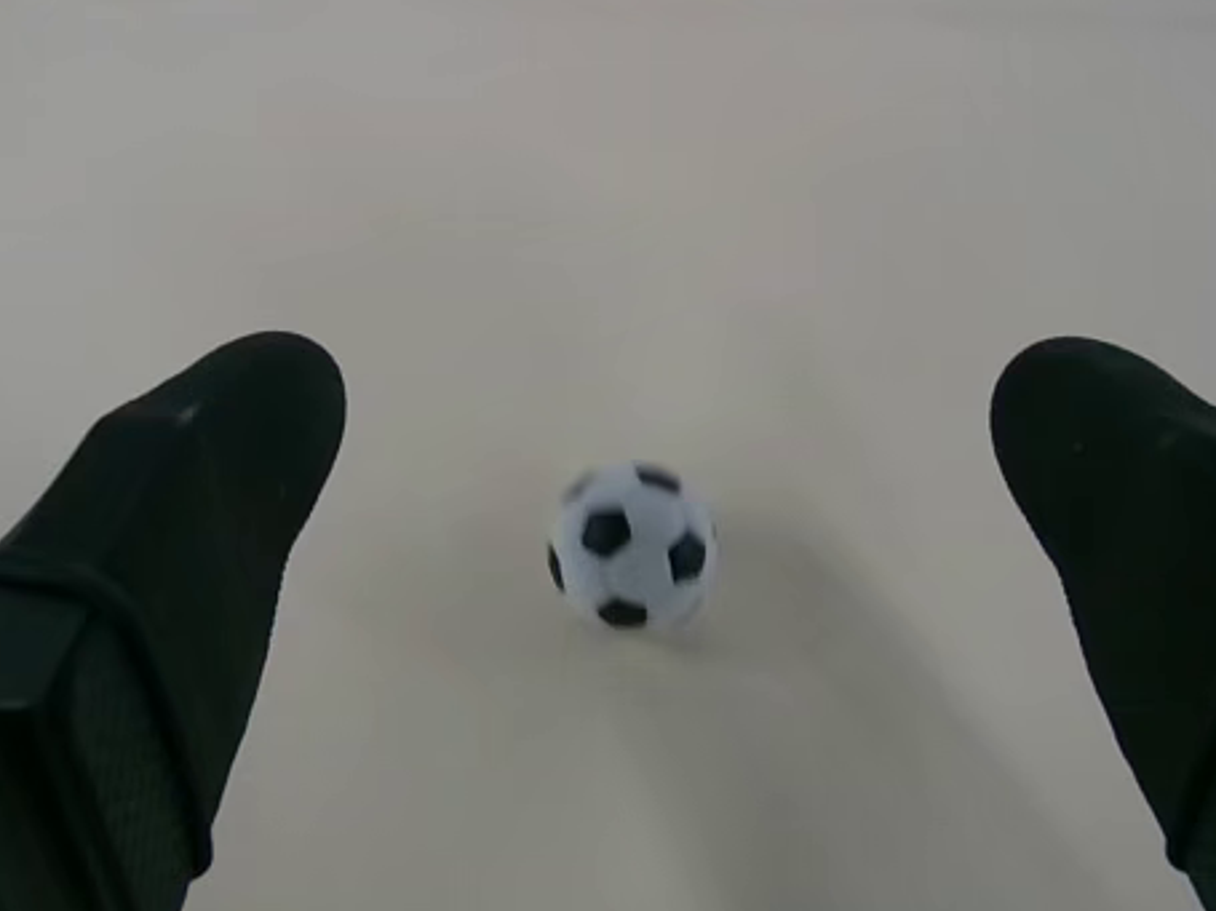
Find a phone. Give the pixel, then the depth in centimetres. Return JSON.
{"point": null, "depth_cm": null}
Locate a ball and estimate the distance from the camera (centimetres). Return JSON.
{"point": [632, 546], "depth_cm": 14.7}
